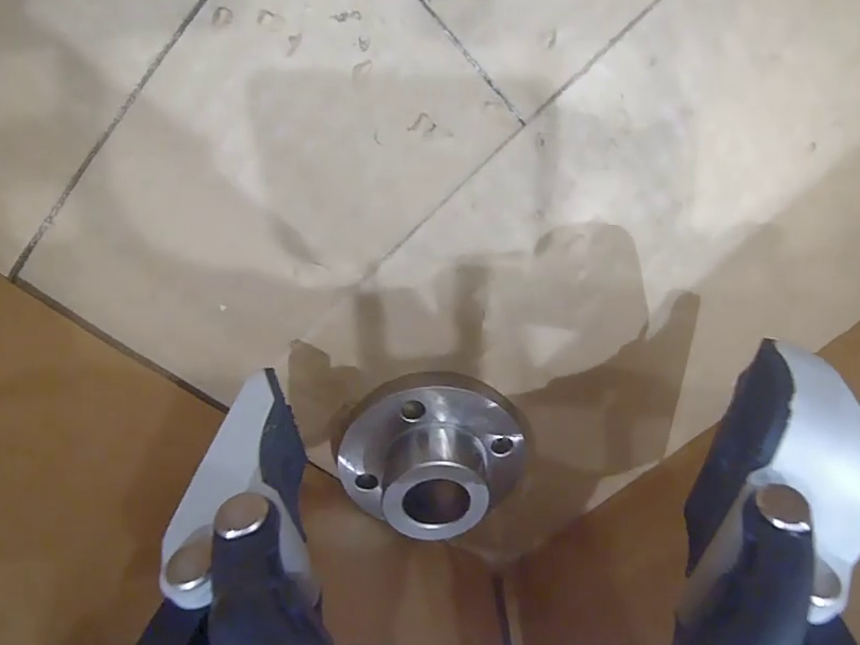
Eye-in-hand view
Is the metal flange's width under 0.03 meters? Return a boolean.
False

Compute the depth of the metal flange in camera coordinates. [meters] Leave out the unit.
0.162

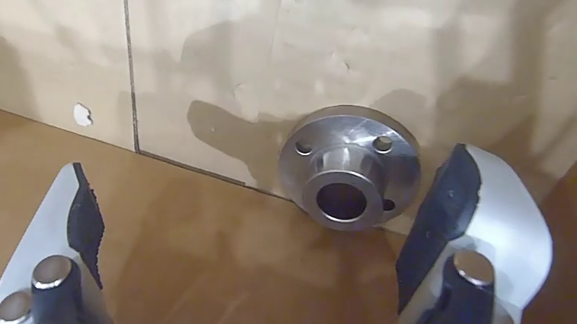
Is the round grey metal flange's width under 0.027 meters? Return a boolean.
False

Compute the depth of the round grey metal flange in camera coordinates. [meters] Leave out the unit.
0.146

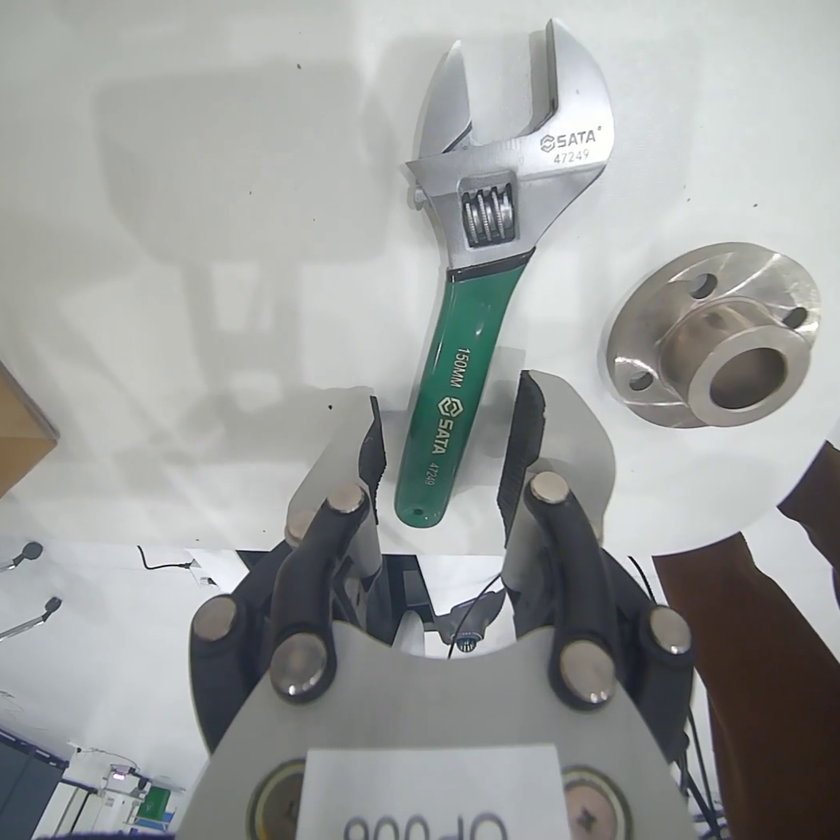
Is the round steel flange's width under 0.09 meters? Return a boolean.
True

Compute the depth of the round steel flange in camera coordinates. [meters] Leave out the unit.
0.090

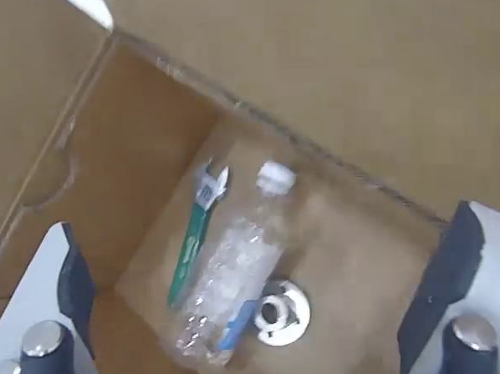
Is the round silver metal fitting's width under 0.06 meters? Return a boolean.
True

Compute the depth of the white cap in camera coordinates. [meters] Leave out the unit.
0.337

